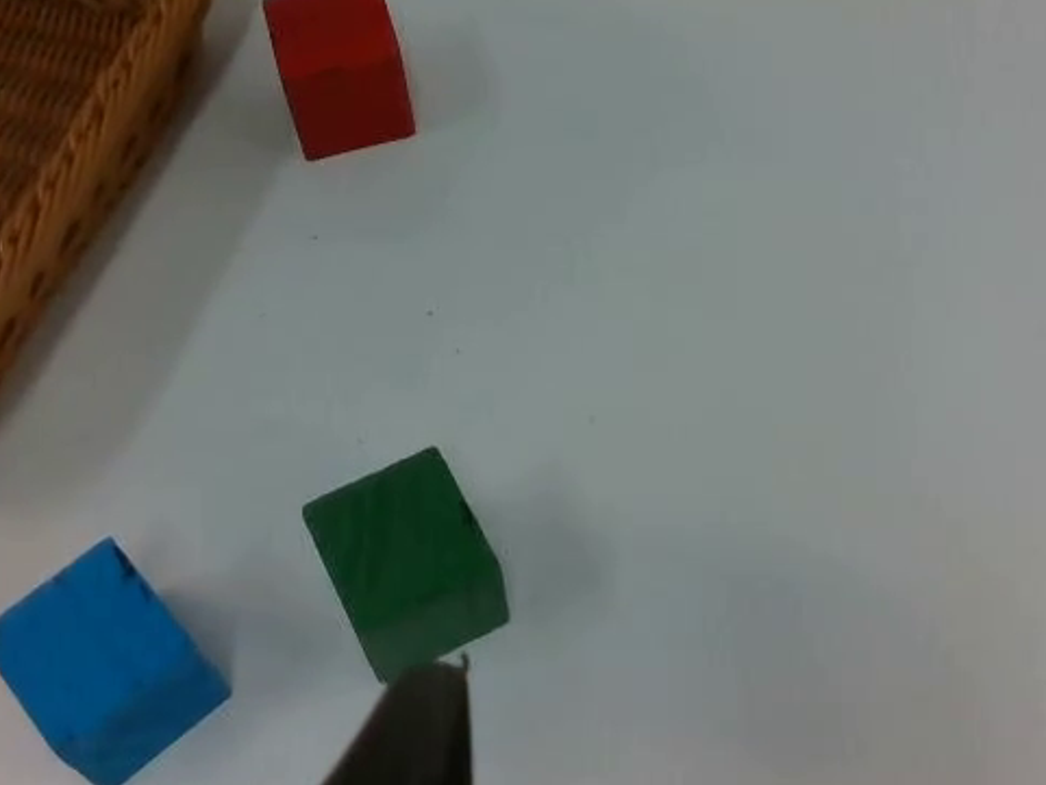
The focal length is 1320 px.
Estimate, in the real 3D scene, the distance from the red cube at (335,66) to the green cube at (405,562).

about 215 mm

In the real world, how wide is the green cube at (405,562)?

about 49 mm

Where along the depth axis is the blue cube at (103,659), counting from the camera?

about 402 mm

From the camera's point of view, is the green cube at (405,562) or the red cube at (335,66) farther away?

the red cube

